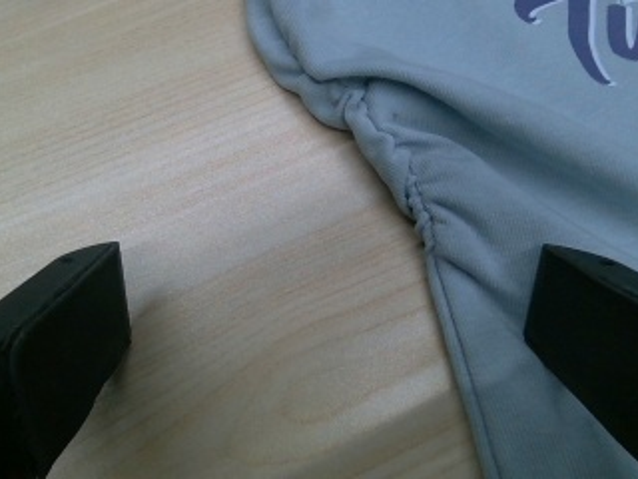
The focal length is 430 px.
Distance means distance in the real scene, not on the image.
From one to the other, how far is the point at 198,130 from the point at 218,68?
2.1cm

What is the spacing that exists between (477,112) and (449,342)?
0.171 ft

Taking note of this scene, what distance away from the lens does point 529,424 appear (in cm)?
8.7

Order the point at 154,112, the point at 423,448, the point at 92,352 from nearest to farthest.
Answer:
the point at 92,352
the point at 423,448
the point at 154,112

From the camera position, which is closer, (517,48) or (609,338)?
(609,338)

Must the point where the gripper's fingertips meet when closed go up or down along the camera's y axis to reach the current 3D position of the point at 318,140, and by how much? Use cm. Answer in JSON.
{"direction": "up", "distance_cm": 3.4}

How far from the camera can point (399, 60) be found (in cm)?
10.6

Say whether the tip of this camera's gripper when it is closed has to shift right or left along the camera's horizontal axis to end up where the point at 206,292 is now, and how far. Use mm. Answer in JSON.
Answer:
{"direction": "left", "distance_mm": 28}

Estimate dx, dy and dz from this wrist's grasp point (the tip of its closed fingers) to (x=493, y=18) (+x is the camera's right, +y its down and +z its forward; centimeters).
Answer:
(4.6, -6.8, 0.7)

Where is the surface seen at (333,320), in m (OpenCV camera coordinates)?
(0.003, 0.019, 0.100)

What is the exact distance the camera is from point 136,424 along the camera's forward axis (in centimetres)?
9.0

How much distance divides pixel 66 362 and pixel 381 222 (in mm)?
74

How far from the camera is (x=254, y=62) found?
124 millimetres

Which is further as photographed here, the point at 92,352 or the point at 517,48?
the point at 517,48

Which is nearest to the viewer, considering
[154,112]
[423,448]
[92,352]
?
[92,352]

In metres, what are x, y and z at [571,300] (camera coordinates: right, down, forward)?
(0.045, 0.011, 0.081)

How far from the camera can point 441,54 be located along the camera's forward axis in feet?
0.374

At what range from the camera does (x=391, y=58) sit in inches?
4.17

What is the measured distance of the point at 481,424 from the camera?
0.086 m

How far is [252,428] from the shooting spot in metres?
0.092

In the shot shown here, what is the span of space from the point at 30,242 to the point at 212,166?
0.049m

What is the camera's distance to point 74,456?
0.286 feet

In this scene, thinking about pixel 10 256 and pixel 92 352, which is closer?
pixel 92 352

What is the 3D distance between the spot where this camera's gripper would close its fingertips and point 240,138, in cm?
4.1

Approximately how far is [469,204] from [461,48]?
1.82 inches

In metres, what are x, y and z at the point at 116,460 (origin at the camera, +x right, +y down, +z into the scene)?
(-0.042, 0.046, 0.087)

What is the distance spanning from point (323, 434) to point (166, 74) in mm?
103
